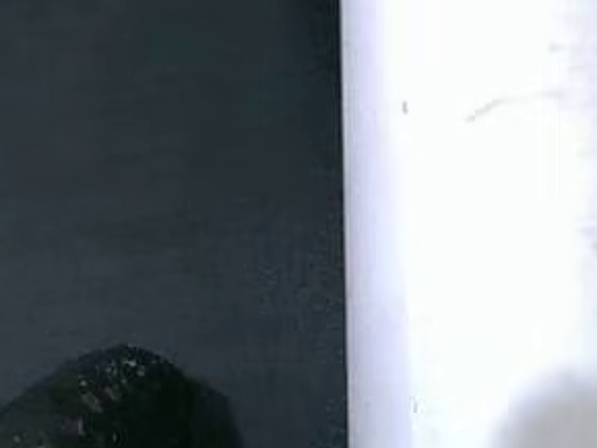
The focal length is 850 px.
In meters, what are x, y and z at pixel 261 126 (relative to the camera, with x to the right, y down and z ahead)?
(-0.005, -0.014, 0.122)

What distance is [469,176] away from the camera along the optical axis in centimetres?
7.4

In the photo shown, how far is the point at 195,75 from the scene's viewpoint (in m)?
0.127

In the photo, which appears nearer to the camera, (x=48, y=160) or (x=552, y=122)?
(x=552, y=122)

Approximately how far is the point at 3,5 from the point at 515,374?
11.0cm

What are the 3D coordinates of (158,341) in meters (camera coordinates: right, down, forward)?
(-0.018, 0.016, 0.113)

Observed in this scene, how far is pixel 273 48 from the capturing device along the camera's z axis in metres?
0.126

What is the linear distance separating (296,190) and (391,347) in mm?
46

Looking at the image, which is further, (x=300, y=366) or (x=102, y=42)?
(x=102, y=42)

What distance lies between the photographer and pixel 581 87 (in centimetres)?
7.4

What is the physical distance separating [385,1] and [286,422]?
2.10 inches

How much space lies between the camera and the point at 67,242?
0.412 ft

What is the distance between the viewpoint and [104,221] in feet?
0.405

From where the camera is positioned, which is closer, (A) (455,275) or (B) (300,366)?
(A) (455,275)

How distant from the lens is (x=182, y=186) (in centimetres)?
12.1

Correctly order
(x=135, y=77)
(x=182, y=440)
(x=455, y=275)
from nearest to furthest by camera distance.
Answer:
(x=455, y=275)
(x=182, y=440)
(x=135, y=77)

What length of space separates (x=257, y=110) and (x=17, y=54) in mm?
43

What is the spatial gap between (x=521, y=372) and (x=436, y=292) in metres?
0.010

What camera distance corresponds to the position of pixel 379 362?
7.6 cm

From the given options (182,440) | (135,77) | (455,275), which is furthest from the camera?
(135,77)

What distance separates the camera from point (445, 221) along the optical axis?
0.074 meters

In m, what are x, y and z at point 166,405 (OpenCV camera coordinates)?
(-0.015, 0.021, 0.096)
